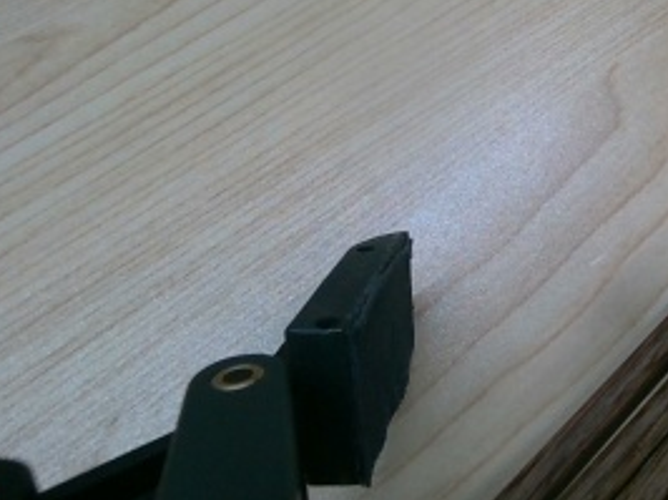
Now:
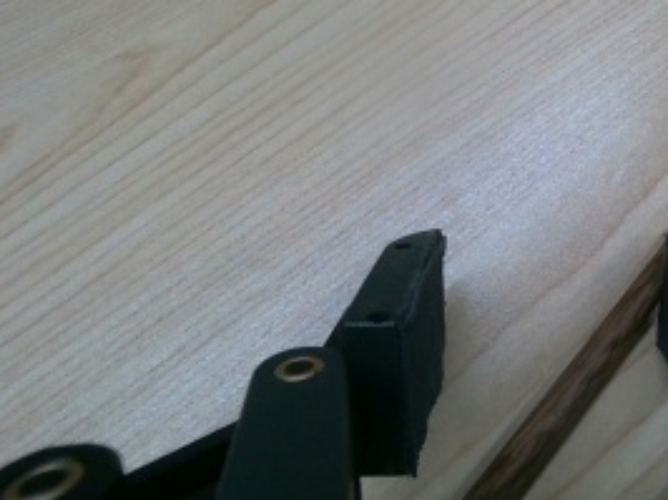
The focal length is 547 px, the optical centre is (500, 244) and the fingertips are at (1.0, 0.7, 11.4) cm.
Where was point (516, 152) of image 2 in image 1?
[437, 142]
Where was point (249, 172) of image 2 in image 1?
[162, 158]
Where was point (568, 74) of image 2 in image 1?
[490, 69]
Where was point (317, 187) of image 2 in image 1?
[233, 173]
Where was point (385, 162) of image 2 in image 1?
[305, 150]
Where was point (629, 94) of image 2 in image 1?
[547, 90]
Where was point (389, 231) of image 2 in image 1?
[305, 218]
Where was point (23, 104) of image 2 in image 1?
out of view
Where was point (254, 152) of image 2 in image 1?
[167, 138]
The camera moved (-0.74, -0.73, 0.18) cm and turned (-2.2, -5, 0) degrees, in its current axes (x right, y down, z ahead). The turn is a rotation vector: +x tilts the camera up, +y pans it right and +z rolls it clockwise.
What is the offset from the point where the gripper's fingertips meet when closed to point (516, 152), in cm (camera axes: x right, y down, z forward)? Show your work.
Same point in image 1: (437, 142)
Lens distortion: small
With the camera's turn undone = (437, 142) rotated by (2.2, 5, 0) degrees = (485, 121)
Parallax in x = 485 - 516 = -31 px
Pixels from centre = 485 - 500 = -15 px
Depth = (focal length * move right - pixels from centre * move ahead) / parallax = (547 * (-0.74) - (-15) * 0.18) / (-31) = (-404.78 - (-2.7)) / (-31) = -402.08 / (-31) = 13.0 cm
Right of the camera = (x - centre x) * depth / focal length = (516 - 500) * 13.0 / 547 = 0.4 cm
Down from the camera = (y - centre y) * depth / focal length = (152 - 244) * 13.0 / 547 = -2.2 cm
From the fingertips = (right, down, depth) - fingertips = (0.4, -2.2, 13.0) - (1.0, 0.7, 11.4) = (-0.6, -2.9, 1.6) cm
Is that point where the fingertips would close? no
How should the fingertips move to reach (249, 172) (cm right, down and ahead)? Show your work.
Same point in image 1: (162, 158)
Lens distortion: small
With the camera's turn undone = (162, 158) rotated by (2.2, 5, 0) degrees = (223, 141)
Parallax in y = 141 - 172 = -31 px
Pixels from centre = 141 - 244 = -103 px
Depth = (focal length * move down - pixels from centre * move ahead) / parallax = (547 * (-0.73) - (-103) * 0.18) / (-31) = (-399.31 - (-18.54)) / (-31) = -380.77 / (-31) = 12.3 cm
Right of the camera = (x - centre x) * depth / focal length = (249 - 500) * 12.3 / 547 = -5.6 cm
Down from the camera = (y - centre y) * depth / focal length = (172 - 244) * 12.3 / 547 = -1.6 cm
From the fingertips = (right, down, depth) - fingertips = (-5.6, -1.6, 12.3) - (1.0, 0.7, 11.4) = (-6.6, -2.3, 0.9) cm
Is that point where the fingertips would close? no
